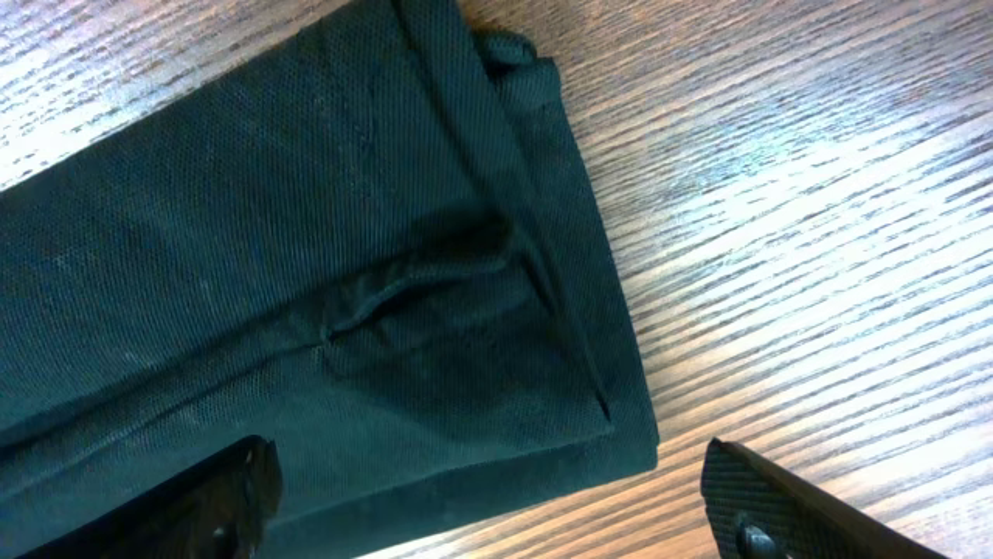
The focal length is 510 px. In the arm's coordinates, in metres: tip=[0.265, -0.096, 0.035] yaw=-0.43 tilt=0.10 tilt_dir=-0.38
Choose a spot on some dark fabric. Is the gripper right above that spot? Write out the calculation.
Dark fabric: at (307, 266)
Where the gripper would land: (478, 361)
Gap right in the picture ≈ -0.039 m
Gap up in the picture ≈ 0.025 m
Picture right, in the arm's axes = (cos(yaw), sin(yaw)) = (cos(-0.43), sin(-0.43)) = (0.909, -0.417)
Picture up, in the arm's axes = (-sin(yaw), cos(yaw)) = (0.417, 0.909)
Move = gap right · picture right + gap up · picture up = -0.039 · (0.909, -0.417) + 0.025 · (0.417, 0.909) = (-0.025, 0.039) m
New position = tip + move = (0.265, -0.096) + (-0.025, 0.039) = (0.240, -0.057) m
Distance to move = √((-0.025)² + 0.039²) = 0.046 m
Lined up (within 0.02 m)? 0.046 ≥ 0.02, so no
